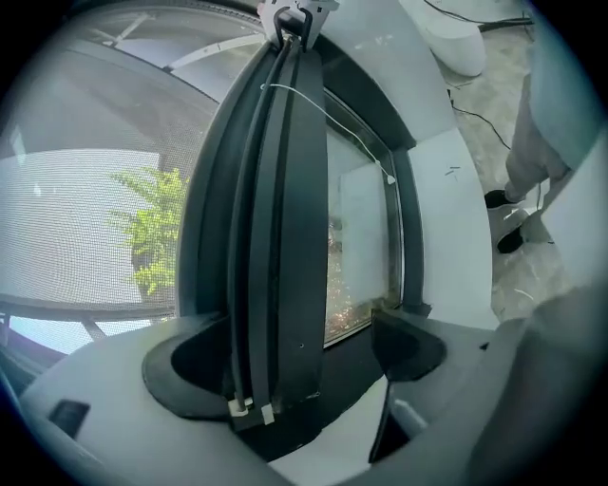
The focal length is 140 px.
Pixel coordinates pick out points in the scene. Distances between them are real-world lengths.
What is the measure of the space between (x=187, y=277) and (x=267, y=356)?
8.4 centimetres

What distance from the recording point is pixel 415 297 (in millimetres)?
466

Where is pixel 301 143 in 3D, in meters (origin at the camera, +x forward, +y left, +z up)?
(0.135, 0.004, 0.105)

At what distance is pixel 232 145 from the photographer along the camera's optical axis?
0.331ft

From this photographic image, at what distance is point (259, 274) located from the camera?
9.8 centimetres

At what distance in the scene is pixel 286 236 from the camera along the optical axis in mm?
121

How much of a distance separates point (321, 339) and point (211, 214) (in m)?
0.158

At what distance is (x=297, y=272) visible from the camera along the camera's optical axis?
0.415ft

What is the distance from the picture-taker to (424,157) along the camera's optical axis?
492mm

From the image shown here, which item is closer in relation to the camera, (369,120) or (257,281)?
(257,281)

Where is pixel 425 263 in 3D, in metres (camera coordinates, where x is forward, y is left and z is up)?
(0.468, -0.470, -0.082)

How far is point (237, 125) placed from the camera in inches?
4.07

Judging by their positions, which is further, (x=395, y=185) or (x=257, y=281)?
(x=395, y=185)

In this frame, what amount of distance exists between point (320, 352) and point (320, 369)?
0.083 feet

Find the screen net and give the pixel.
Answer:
(85, 190)

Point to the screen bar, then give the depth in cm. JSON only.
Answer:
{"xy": [275, 238], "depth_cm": 11.3}

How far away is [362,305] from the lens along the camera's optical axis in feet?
1.228

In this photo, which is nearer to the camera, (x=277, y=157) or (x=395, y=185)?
(x=277, y=157)

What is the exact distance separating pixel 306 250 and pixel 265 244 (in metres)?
0.044
